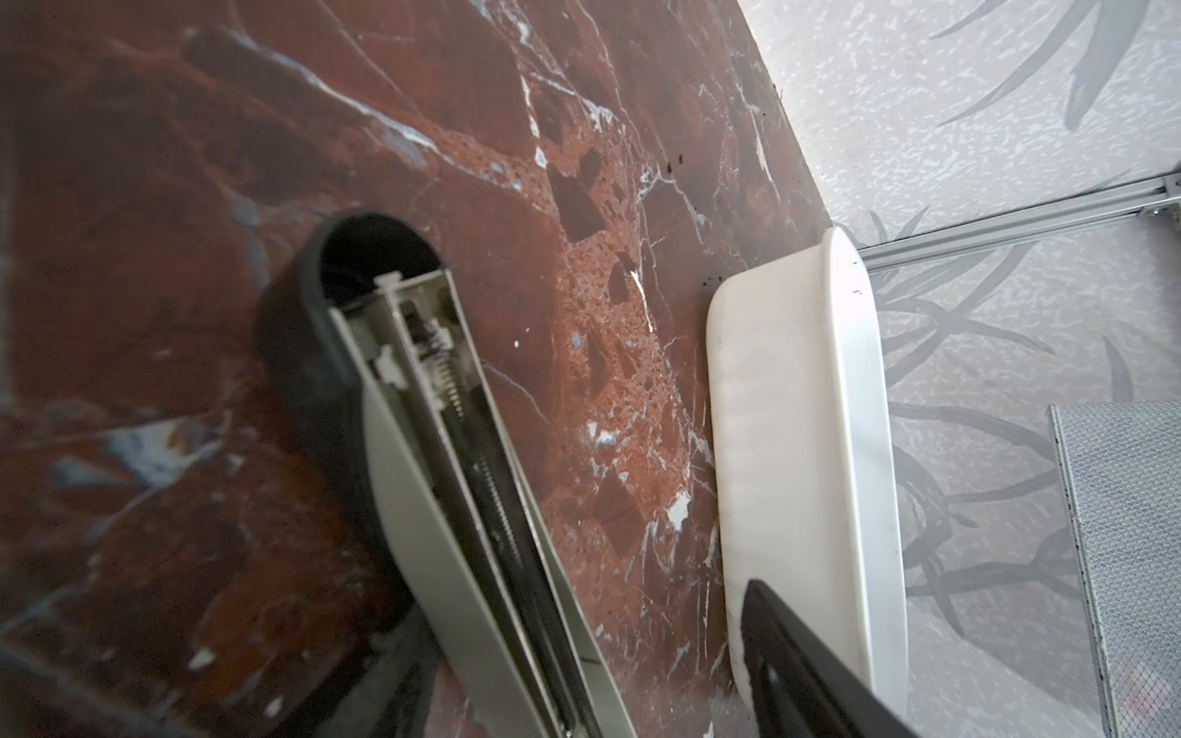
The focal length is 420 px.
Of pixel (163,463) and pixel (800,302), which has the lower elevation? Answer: pixel (163,463)
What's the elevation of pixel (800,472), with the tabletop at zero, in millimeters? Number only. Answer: 46
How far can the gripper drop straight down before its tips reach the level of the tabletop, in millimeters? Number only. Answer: 31
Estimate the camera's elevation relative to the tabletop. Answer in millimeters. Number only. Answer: 97
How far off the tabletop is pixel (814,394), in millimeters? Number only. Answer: 55
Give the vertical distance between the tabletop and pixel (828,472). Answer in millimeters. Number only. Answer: 58
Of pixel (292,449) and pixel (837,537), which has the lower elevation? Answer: pixel (292,449)
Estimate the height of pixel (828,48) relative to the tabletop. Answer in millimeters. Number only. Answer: 43
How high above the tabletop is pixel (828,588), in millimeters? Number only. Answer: 54
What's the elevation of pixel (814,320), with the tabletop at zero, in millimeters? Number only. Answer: 58
